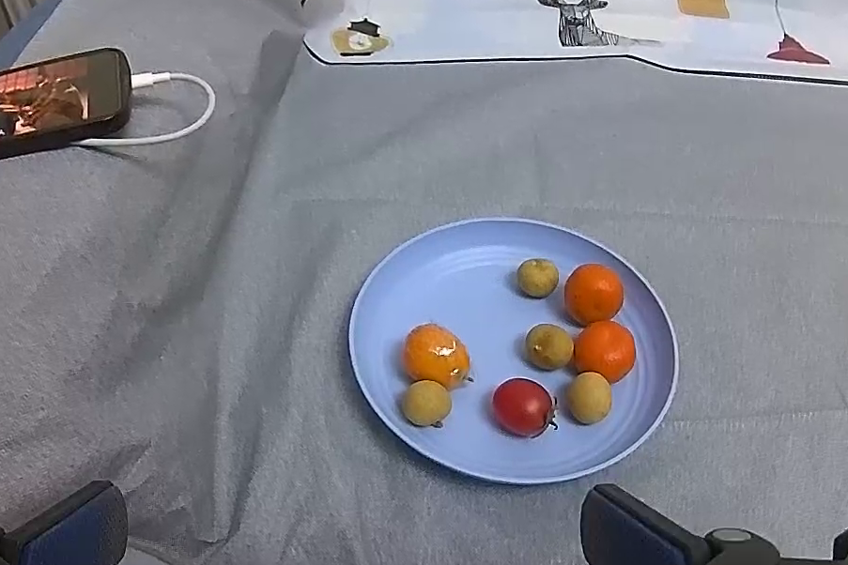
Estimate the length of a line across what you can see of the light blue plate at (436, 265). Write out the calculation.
True size ~ 19.4 cm
Edges: (347, 352), (678, 352)
Size in pixels = 678 - 347 = 331 px
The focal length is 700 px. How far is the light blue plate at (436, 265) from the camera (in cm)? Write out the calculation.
Distance from the camera = focal length * true size / size in pixels = 700 * 19.4 / 331 = 41.0 cm
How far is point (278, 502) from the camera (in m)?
0.36
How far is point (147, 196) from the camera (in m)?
0.35
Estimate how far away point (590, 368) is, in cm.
38.3
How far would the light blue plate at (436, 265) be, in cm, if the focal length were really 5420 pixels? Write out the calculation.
Distance from the camera = focal length * true size / size in pixels = 5420 * 19.4 / 331 = 317.7 cm
